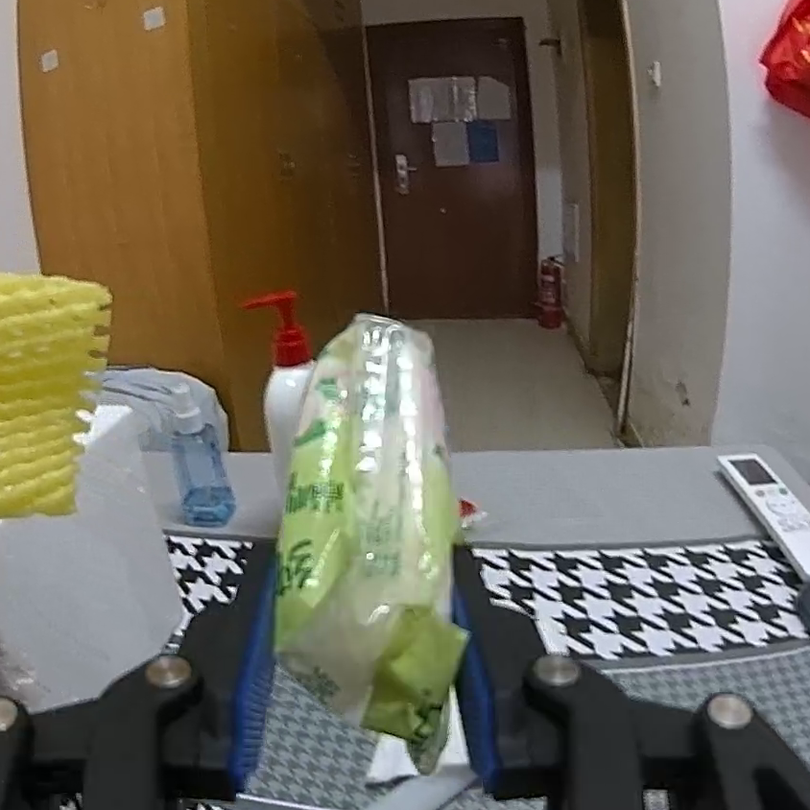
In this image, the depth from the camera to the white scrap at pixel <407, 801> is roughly 240 mm.
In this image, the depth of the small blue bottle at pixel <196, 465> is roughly 493 mm.
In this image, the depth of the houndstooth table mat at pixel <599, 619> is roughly 354 mm.
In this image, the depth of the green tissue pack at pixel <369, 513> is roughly 104 mm.
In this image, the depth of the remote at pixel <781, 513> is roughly 389 mm.
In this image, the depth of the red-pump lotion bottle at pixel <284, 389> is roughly 420 mm.
